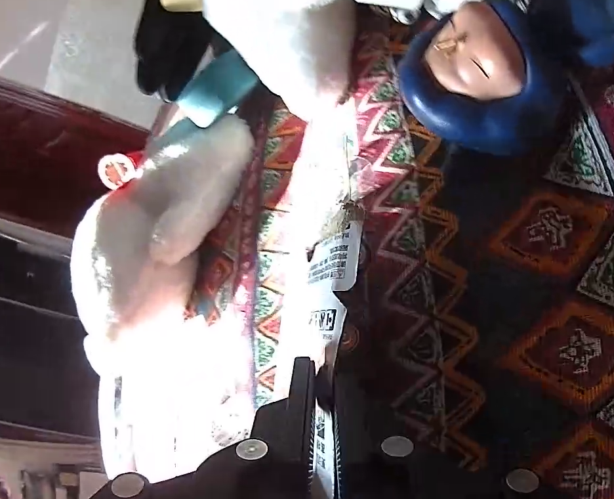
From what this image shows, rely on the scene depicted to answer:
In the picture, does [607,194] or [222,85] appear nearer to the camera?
[607,194]

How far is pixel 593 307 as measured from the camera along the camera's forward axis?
9.8cm

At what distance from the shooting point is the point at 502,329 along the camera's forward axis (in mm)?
122

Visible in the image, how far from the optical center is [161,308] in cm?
29.6

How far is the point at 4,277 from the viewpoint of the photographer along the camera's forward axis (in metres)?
1.85

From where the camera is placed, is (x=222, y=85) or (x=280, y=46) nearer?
(x=280, y=46)

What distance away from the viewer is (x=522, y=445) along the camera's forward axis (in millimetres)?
103

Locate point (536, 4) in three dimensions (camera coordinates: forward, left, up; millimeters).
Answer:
(100, -74, 82)

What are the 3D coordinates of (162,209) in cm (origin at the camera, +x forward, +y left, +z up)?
(28.2, 10.5, 3.0)

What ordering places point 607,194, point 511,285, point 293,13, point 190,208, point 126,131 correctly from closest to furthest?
point 607,194, point 511,285, point 293,13, point 190,208, point 126,131

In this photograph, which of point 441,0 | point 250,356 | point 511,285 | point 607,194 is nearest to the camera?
point 607,194

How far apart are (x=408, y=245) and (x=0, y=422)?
106.24 inches

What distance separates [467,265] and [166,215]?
21.6 centimetres

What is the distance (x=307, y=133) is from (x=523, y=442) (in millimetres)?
196

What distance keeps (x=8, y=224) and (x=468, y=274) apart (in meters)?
2.00

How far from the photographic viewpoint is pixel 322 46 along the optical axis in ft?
0.64

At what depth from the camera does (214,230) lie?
298mm

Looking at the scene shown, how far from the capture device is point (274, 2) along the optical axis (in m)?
0.18

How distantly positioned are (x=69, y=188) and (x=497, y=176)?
1922mm

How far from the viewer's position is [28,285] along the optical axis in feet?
6.37

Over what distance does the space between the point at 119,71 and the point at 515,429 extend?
106.8 centimetres

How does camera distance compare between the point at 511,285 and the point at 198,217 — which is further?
the point at 198,217

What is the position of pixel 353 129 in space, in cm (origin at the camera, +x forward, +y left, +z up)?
(20.4, -2.4, 6.2)
